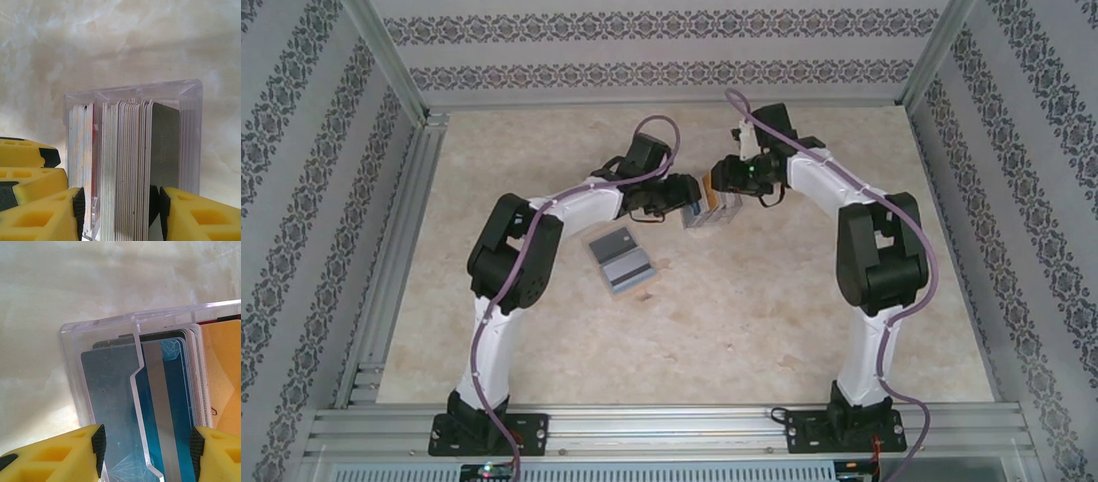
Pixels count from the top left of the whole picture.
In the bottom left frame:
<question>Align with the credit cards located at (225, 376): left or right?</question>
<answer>right</answer>
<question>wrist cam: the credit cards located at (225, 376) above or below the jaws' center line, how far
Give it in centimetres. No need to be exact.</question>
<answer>2 up</answer>
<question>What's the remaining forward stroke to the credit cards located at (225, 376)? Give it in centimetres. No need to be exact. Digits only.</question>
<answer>2</answer>
